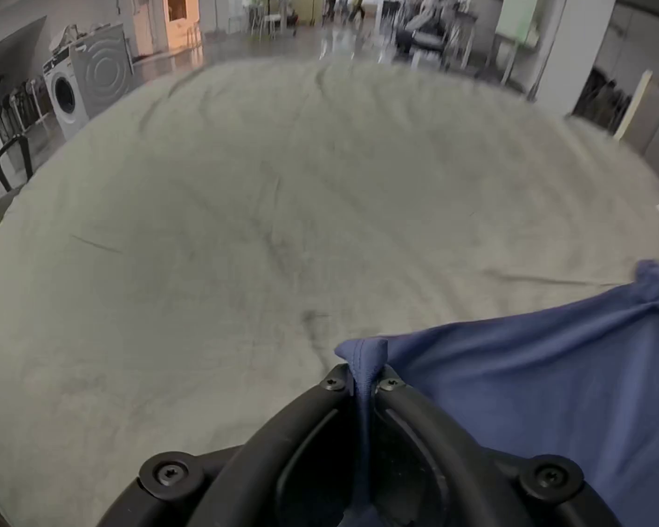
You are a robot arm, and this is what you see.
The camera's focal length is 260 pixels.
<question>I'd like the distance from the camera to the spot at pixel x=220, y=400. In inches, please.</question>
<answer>6 inches</answer>
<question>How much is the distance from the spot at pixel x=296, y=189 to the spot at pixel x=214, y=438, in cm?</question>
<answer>24 centimeters</answer>
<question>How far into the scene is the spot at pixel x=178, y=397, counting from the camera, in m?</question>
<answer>0.15 meters</answer>
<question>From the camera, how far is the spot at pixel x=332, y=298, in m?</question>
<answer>0.20 meters</answer>
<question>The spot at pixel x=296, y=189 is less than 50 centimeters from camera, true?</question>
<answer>yes</answer>
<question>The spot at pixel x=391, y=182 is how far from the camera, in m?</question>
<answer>0.30 meters</answer>
